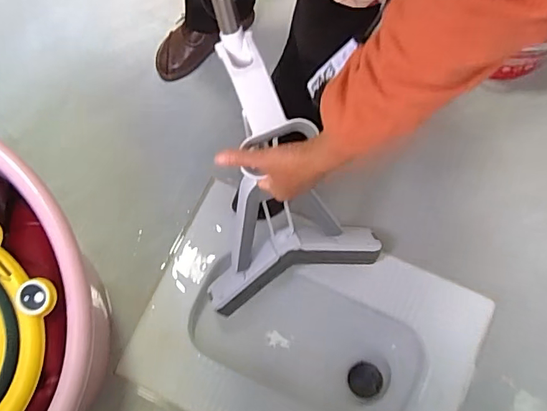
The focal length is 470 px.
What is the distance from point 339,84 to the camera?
415 mm

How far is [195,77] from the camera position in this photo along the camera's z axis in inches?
41.67

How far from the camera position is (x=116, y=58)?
3.604 ft

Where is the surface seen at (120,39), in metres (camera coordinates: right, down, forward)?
(-0.369, -0.396, 1.116)

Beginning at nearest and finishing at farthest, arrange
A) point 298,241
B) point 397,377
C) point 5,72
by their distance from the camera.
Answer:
point 298,241 < point 397,377 < point 5,72

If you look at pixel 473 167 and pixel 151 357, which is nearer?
pixel 151 357

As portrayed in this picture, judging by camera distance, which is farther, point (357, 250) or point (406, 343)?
point (406, 343)

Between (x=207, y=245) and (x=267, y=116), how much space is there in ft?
1.55

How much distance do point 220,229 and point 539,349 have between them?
26.13 inches

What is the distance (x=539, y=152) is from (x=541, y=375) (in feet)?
1.56

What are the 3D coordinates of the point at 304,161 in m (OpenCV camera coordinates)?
(0.028, -0.042, 0.474)

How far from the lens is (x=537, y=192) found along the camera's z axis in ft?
3.58

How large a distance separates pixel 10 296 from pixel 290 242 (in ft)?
1.53

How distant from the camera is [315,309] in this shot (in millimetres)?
1059

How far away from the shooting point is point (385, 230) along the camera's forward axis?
95.0 cm

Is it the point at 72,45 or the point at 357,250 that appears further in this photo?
the point at 72,45

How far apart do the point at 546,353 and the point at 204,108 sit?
2.763ft

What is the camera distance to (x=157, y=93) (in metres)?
1.06

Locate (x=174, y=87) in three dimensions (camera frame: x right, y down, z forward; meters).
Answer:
(-0.226, -0.264, 1.061)

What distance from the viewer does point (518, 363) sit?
953 mm

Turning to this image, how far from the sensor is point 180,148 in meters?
1.01

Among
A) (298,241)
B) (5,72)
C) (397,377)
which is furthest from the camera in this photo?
(5,72)

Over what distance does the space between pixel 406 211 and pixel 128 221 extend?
57.9 cm
